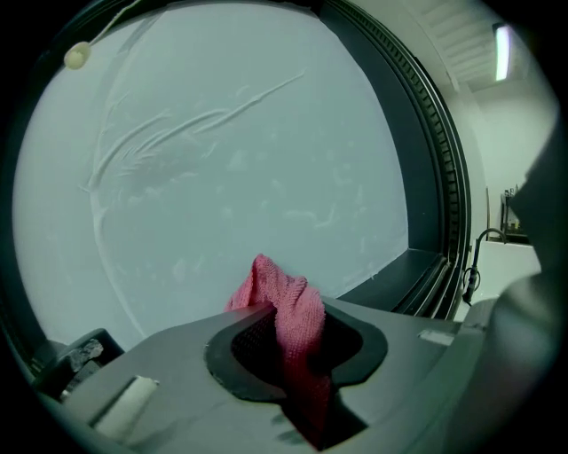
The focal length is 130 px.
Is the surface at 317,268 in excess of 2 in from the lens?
yes
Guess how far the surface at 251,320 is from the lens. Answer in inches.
2.8
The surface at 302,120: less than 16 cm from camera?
yes
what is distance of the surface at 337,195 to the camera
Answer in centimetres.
12.9
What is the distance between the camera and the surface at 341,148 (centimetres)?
12.7
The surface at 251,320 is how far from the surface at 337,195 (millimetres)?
129
